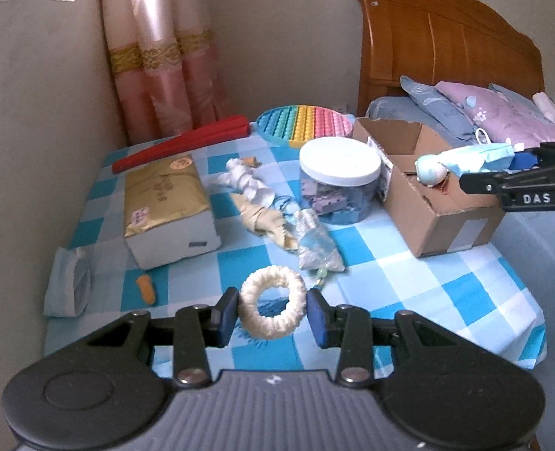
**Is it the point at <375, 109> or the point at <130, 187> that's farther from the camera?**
The point at <375, 109>.

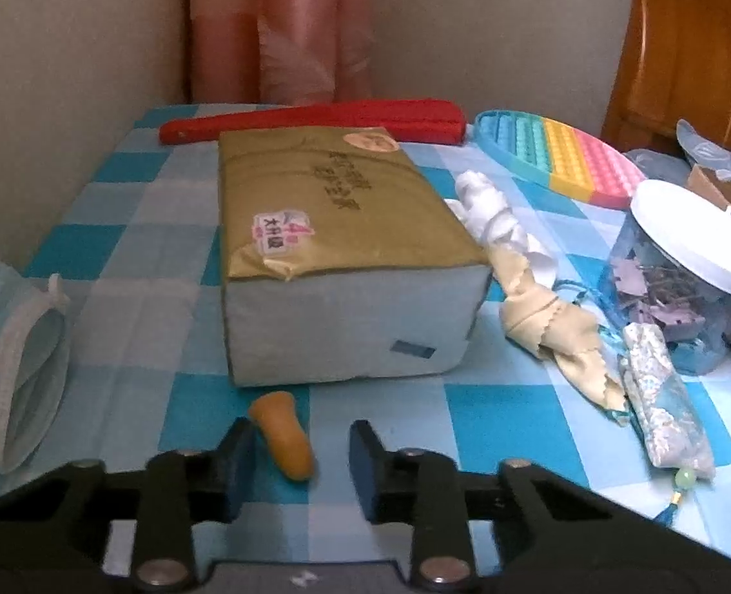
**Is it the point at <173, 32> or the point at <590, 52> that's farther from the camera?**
The point at <590, 52>.

